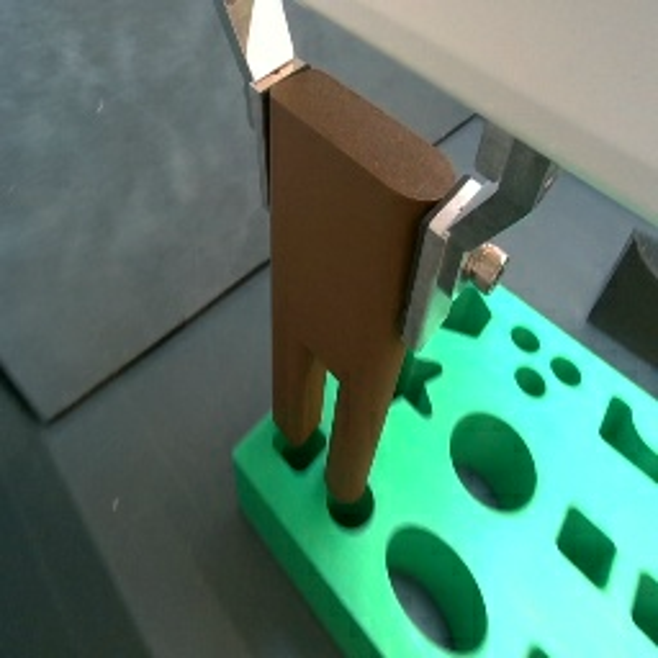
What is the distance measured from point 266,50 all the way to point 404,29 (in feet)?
0.234

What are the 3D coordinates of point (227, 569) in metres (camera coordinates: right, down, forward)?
(-0.058, 0.110, 0.246)

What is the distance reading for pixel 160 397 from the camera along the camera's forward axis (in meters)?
0.309

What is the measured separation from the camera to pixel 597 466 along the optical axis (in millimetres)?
248

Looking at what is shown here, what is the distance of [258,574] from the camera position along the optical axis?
246 mm

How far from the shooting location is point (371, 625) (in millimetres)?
190

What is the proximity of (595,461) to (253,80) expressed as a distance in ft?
0.848

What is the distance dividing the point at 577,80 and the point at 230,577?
0.250m

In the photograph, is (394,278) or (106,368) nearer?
(394,278)

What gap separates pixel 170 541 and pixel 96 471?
68 mm

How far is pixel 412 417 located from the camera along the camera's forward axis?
257 millimetres

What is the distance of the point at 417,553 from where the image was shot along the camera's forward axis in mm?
233

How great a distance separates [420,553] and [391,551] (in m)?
0.016

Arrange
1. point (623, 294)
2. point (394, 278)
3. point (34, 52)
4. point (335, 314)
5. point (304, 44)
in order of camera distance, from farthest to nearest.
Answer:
1. point (304, 44)
2. point (623, 294)
3. point (34, 52)
4. point (335, 314)
5. point (394, 278)

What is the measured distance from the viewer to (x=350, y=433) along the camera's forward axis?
0.585 ft

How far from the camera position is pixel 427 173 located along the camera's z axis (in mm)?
112

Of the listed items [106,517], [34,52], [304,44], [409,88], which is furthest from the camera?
[409,88]

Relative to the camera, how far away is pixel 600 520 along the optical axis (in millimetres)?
229

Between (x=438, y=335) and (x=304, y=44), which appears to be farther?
(x=304, y=44)

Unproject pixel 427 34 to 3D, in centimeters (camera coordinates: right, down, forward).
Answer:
(2.0, -4.1, 7.4)

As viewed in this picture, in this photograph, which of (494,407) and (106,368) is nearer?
(494,407)

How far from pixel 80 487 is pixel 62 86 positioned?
0.217 m

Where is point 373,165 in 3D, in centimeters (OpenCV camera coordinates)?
(1.5, -3.5, 11.2)
